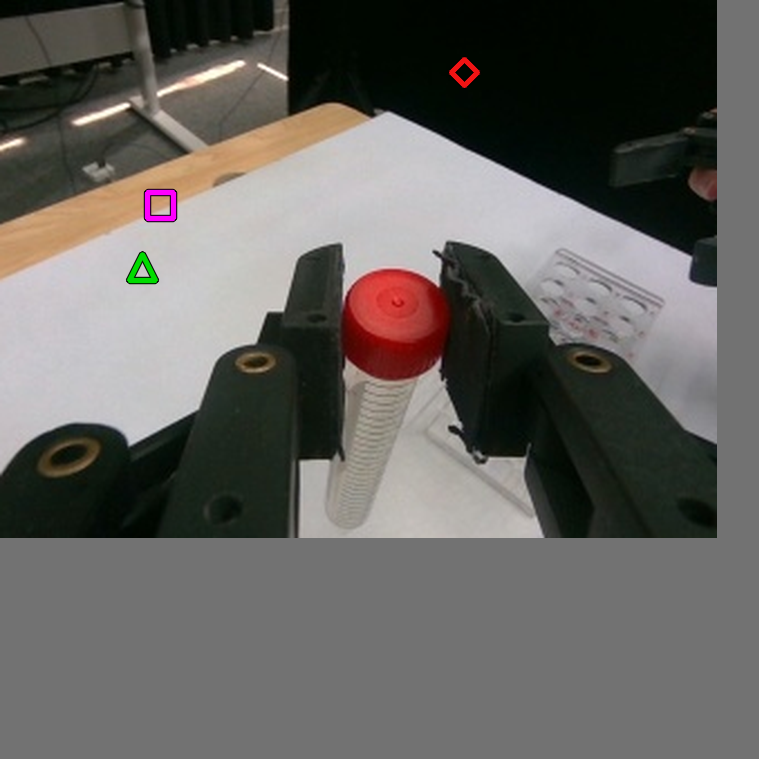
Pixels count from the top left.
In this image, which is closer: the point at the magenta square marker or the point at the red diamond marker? the point at the magenta square marker
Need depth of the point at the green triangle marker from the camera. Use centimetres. Its depth is about 39.9 cm.
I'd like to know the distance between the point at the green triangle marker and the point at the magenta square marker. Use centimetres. About 11.7 cm, straight-line.
